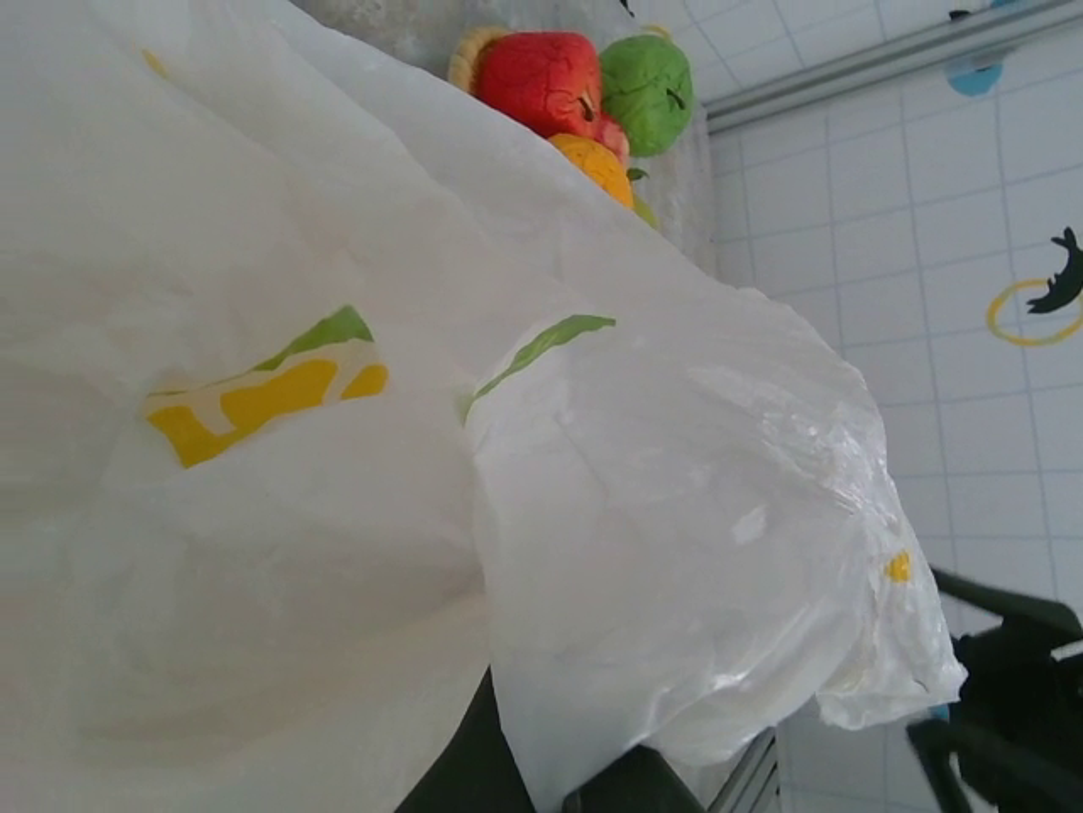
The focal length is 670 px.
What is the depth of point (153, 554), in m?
0.192
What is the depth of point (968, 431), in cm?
67.7
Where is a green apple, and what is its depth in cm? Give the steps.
Pixel: (647, 88)
Endpoints: (638, 34), (657, 154)
Apparent size = √((657 - 638)² + (154 - 34)²) = 121 px
Actual size ≈ 7.1 cm
Depth = focal length · actual size / apparent size = 670 · 7.1 / 121 = 39.3 cm
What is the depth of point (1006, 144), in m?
0.665
